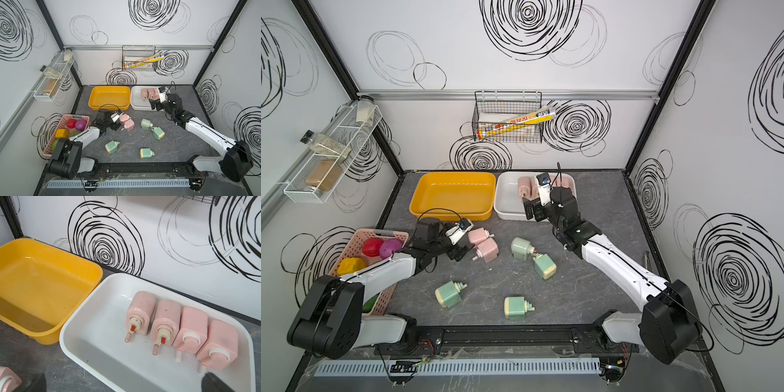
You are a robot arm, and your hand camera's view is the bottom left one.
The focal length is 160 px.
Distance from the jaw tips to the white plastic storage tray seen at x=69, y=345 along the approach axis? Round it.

7 inches.

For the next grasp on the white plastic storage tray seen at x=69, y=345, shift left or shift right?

Left.

